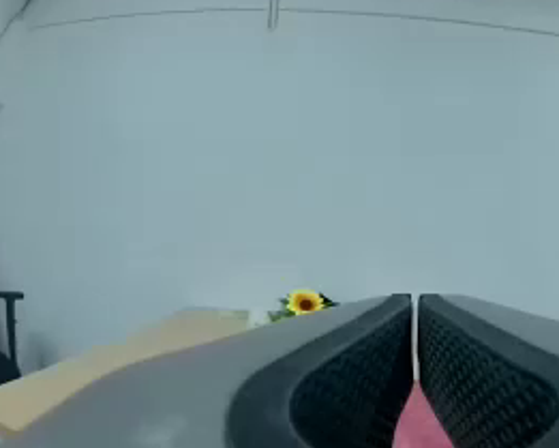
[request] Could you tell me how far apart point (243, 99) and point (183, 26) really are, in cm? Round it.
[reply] The distance is about 54 centimeters.
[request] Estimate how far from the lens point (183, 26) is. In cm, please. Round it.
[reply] Around 151 centimeters.
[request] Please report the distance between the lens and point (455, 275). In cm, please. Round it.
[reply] Depth: 127 centimeters.
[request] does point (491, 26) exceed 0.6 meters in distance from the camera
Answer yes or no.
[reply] Yes
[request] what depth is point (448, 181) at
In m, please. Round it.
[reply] About 1.27 meters from the camera.
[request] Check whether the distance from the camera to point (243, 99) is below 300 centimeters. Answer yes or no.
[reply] Yes
